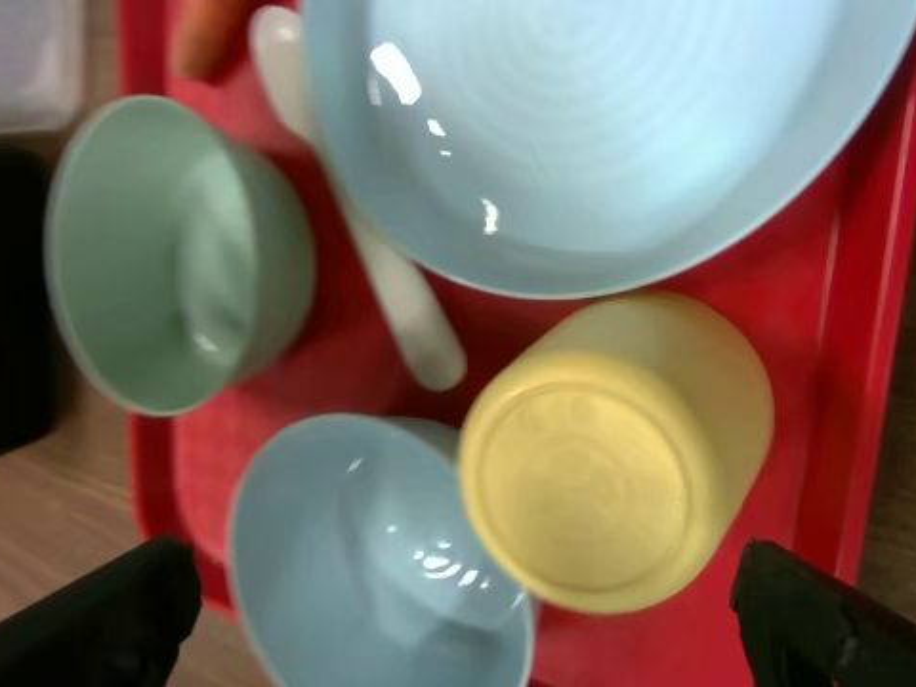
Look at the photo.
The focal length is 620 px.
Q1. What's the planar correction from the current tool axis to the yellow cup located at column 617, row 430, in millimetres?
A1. Slide 30 mm right and 6 mm up.

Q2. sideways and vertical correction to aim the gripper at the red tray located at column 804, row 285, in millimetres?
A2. Move 98 mm right and 12 mm up to align with the red tray located at column 804, row 285.

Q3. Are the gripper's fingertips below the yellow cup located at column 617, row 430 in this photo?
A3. Yes.

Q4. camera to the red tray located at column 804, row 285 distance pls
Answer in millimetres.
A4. Roughly 178 mm.

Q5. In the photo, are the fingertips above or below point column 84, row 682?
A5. The fingertips appear above point column 84, row 682 in the photo.

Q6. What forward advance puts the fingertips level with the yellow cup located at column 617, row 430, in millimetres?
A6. I'd say 31 mm.

